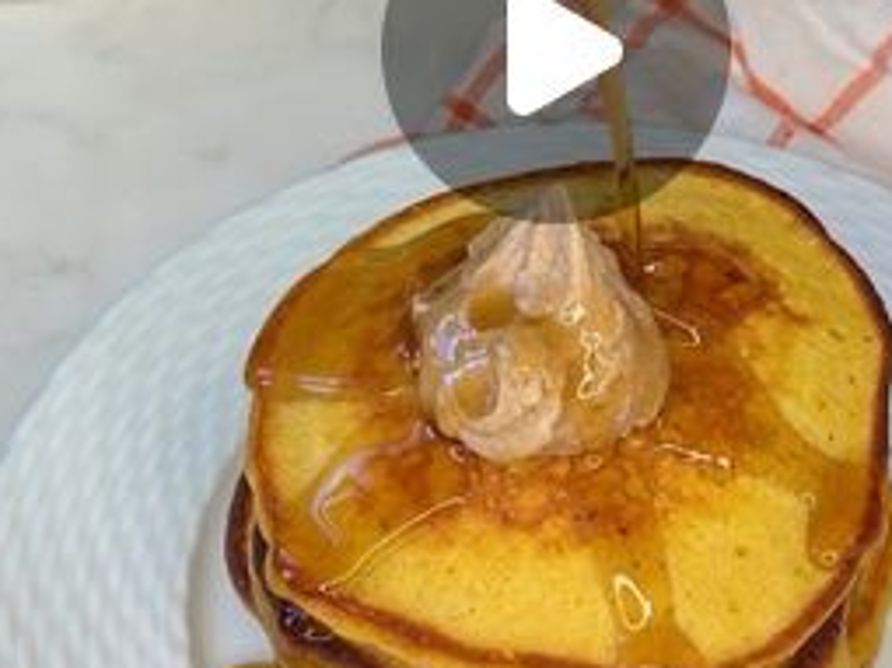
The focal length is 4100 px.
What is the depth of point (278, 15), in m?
0.99
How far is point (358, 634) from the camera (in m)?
0.75
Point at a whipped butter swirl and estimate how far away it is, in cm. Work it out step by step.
Location: (540, 344)
Opposite edges: (418, 299), (666, 389)
Size in pixels = √((666 − 418)² + (389 − 299)²) = 264 px
True size ≈ 4.9 cm
Depth = focal length × true size ÷ size in pixels = 4100 × 4.9 ÷ 264 = 76.1 cm
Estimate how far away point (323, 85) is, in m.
0.97
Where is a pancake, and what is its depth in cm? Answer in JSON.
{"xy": [575, 585], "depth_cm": 74.9}
